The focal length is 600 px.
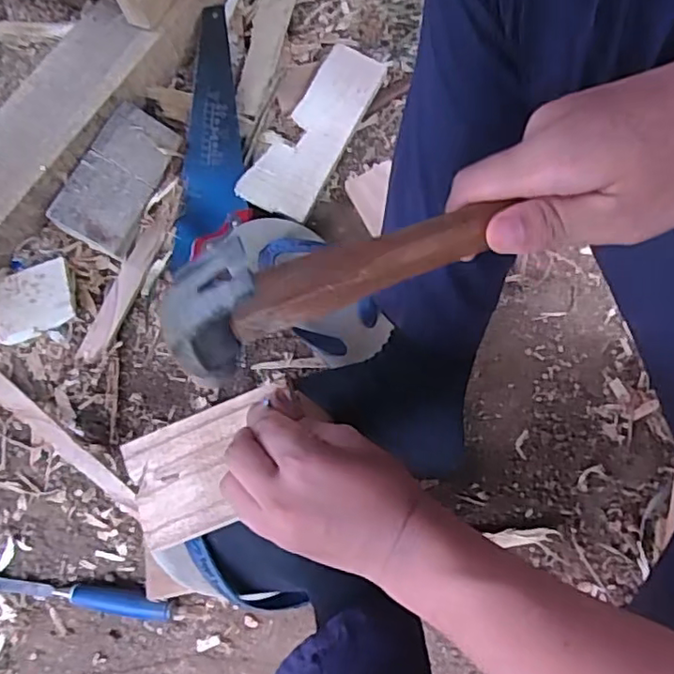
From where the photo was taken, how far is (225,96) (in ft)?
2.452

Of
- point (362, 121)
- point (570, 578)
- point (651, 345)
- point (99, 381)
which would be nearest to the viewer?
point (651, 345)

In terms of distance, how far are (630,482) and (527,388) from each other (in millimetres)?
127

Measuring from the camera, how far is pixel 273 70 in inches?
30.04

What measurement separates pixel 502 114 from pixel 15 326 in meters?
0.569

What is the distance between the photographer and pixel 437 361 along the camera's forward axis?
0.490 m

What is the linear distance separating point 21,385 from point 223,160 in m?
0.346

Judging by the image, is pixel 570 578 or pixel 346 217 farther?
pixel 346 217

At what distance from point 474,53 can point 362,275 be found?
20.6 cm

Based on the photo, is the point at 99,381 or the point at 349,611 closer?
the point at 349,611

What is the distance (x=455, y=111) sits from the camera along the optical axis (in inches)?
15.63

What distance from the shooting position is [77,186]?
2.299 feet

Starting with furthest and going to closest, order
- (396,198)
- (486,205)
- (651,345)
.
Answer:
(396,198) → (651,345) → (486,205)

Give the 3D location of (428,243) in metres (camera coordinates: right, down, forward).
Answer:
(0.040, -0.040, 0.261)

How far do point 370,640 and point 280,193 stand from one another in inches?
19.06

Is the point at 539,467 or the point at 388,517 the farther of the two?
the point at 539,467

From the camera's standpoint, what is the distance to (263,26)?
2.606 ft

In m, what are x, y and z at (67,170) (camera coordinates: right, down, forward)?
(-0.318, -0.196, 0.711)

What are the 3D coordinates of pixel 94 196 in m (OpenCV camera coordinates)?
(-0.281, -0.163, 0.700)

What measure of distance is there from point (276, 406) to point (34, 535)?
17.55 inches

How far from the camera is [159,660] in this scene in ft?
2.012

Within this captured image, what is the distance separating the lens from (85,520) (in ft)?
2.107

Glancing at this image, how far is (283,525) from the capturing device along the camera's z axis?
12.28 inches
